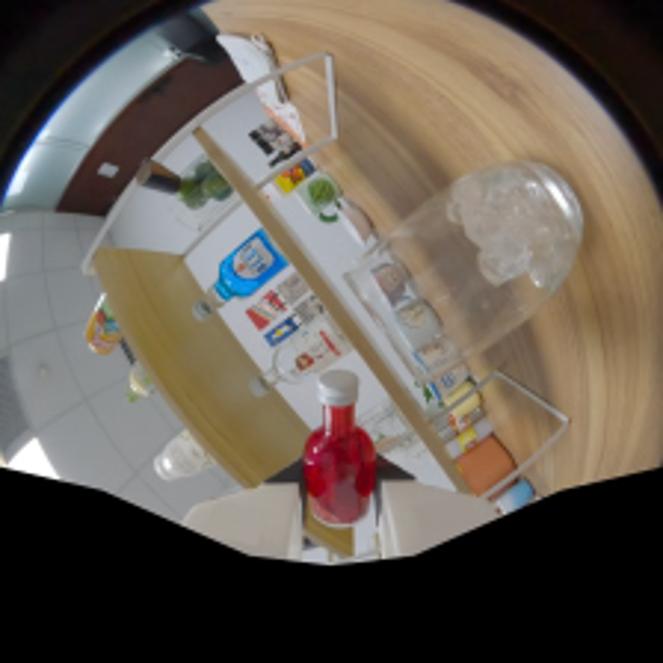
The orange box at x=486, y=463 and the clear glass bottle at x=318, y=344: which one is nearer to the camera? the clear glass bottle
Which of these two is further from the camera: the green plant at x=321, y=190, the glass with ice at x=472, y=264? the green plant
